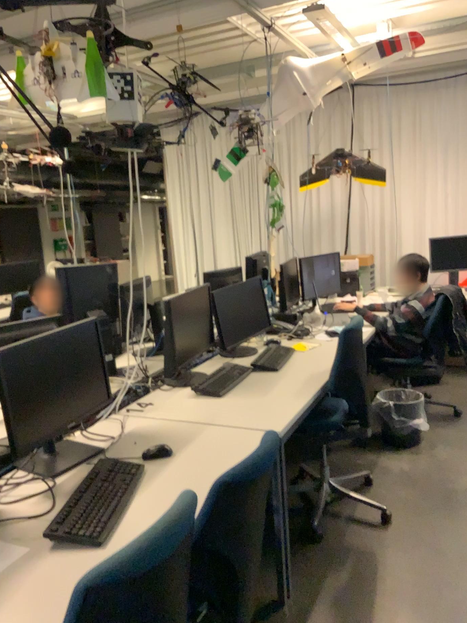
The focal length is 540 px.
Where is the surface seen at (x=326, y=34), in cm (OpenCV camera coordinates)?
(66, -197, 383)

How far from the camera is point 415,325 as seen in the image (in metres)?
3.88

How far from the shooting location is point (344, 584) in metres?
2.31

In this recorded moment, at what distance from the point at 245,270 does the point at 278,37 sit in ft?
5.98

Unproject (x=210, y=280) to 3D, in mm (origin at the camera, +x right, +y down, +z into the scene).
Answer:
(-147, -198, 3429)

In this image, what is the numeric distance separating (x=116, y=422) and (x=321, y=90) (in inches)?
125

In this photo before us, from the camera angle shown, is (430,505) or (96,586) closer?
(96,586)

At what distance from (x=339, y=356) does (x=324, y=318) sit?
1.41 metres

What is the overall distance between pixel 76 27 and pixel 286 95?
243 centimetres

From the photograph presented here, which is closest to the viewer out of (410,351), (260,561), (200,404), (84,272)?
(260,561)

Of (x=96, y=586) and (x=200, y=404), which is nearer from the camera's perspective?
(x=96, y=586)

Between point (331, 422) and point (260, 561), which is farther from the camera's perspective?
point (331, 422)

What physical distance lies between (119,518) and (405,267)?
3104mm

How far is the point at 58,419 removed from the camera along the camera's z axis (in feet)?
6.42

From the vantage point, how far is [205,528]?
54.5 inches

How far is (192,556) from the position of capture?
149 centimetres

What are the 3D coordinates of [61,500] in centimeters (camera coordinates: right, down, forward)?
(-53, 58, 167)

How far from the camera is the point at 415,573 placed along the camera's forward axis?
2342 millimetres

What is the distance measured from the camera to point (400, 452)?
11.5ft

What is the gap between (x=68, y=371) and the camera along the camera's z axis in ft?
6.64

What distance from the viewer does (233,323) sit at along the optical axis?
3.29 m

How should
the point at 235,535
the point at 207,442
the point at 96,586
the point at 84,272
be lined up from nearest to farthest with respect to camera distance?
the point at 96,586 < the point at 235,535 < the point at 207,442 < the point at 84,272

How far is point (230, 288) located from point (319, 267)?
155 cm
